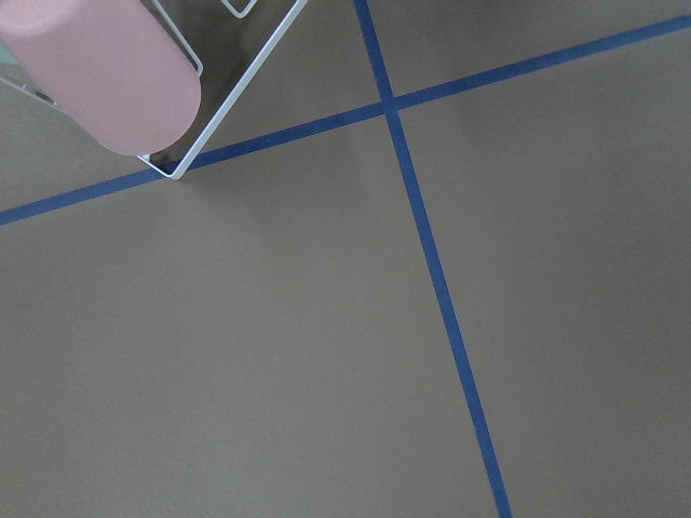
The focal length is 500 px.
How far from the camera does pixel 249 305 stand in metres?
0.379

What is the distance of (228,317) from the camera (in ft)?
1.245

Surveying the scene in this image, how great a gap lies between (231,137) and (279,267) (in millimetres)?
104

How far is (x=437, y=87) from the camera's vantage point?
0.376 meters

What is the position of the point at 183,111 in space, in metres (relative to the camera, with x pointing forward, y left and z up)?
(0.305, 0.099, 0.091)

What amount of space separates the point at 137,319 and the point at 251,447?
0.129 meters

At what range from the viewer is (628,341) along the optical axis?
1.234 feet

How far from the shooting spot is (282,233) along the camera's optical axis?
0.378 meters

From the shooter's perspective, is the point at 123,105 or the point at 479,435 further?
the point at 479,435

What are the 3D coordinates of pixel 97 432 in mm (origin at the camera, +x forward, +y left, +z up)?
(381, 189, -130)

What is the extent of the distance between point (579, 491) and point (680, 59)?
1.093 feet

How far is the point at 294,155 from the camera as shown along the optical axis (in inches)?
14.87

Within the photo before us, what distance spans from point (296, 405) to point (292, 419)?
1.1 centimetres

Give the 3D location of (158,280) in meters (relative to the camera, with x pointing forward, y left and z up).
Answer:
(0.380, 0.142, -0.014)

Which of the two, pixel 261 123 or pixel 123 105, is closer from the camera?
pixel 123 105

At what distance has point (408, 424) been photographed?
0.378 metres

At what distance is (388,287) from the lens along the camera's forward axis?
0.378 metres

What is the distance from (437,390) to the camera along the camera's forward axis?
1.240 feet

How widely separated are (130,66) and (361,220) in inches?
7.27

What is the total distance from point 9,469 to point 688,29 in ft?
2.014
